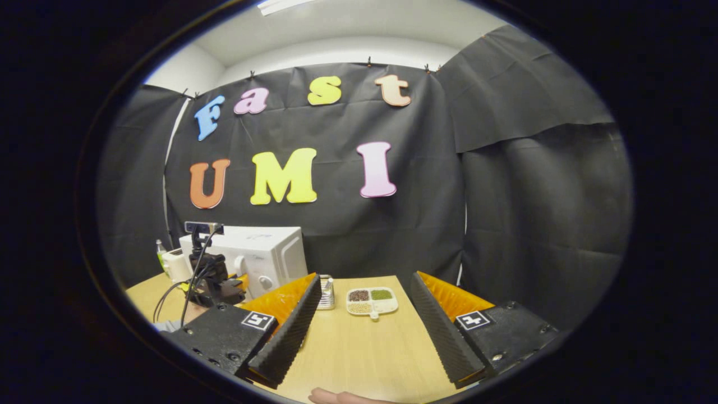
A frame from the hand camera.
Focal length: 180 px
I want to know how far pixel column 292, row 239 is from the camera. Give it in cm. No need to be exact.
61 centimetres
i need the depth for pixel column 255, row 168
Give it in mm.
822 millimetres
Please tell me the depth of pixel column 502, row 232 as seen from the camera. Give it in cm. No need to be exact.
59 centimetres
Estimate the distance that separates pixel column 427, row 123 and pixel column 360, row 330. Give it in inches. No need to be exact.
43 inches
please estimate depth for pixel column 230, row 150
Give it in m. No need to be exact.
0.79 metres
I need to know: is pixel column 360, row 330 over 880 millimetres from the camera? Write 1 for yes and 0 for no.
0
